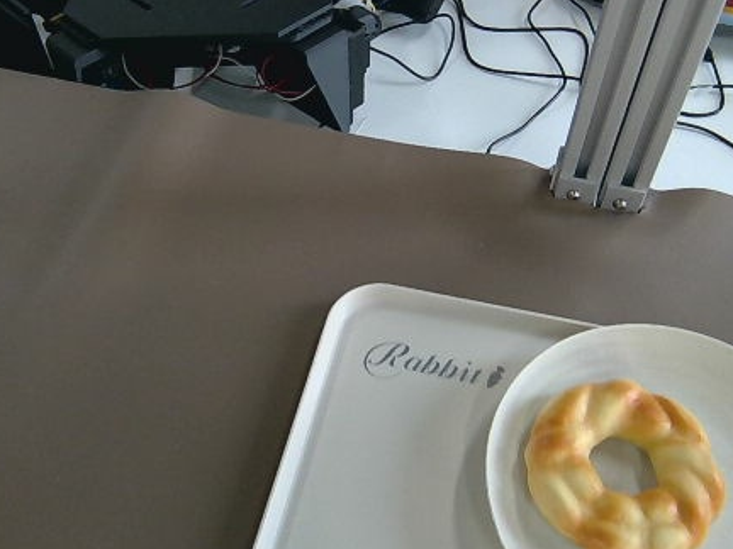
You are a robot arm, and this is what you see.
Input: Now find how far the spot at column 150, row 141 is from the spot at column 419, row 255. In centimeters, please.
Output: approximately 24.2 centimeters
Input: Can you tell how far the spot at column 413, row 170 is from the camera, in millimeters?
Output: approximately 601 millimeters
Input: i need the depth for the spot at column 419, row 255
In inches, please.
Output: approximately 21.8 inches
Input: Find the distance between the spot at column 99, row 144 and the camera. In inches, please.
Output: approximately 24.5 inches
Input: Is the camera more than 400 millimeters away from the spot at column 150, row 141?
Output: yes
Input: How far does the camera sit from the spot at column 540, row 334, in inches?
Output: approximately 20.1 inches
